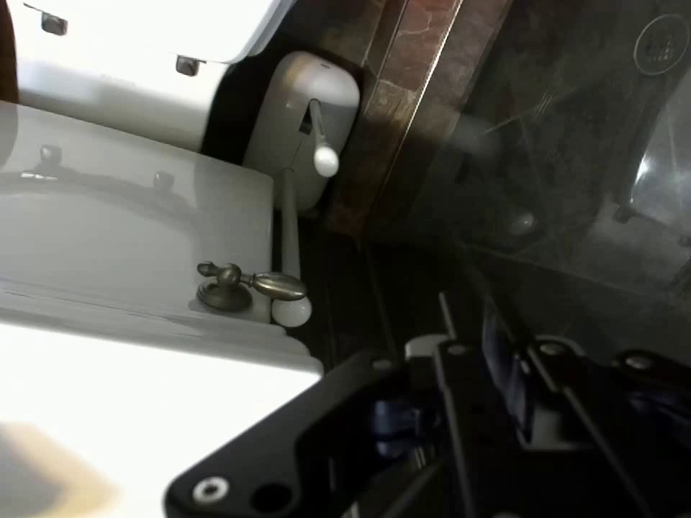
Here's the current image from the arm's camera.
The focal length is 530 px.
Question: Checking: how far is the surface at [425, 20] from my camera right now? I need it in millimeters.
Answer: 817

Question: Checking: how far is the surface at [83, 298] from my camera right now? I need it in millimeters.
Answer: 376

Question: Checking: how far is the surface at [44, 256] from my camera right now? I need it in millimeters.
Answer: 411

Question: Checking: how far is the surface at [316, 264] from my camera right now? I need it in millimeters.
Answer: 889

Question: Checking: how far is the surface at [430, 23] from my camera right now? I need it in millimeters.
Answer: 819

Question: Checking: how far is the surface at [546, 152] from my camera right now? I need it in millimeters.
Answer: 1070

